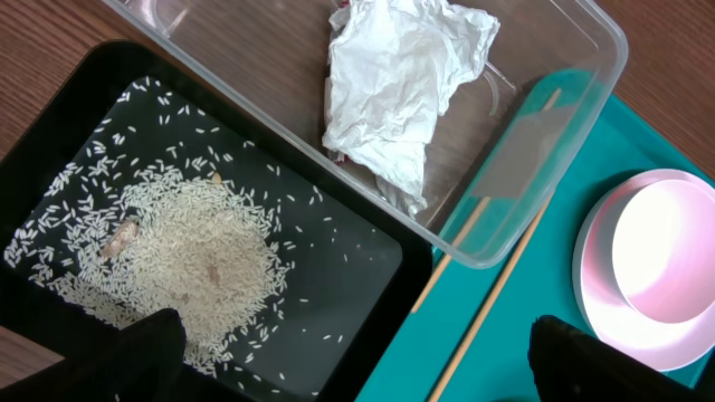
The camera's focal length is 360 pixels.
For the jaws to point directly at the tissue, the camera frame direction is up.
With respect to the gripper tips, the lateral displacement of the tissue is 4 centimetres to the right.
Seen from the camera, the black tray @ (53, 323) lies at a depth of 24 centimetres.
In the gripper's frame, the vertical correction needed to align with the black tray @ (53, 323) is 11 centimetres down.
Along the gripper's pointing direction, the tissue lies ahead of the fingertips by 21 centimetres.
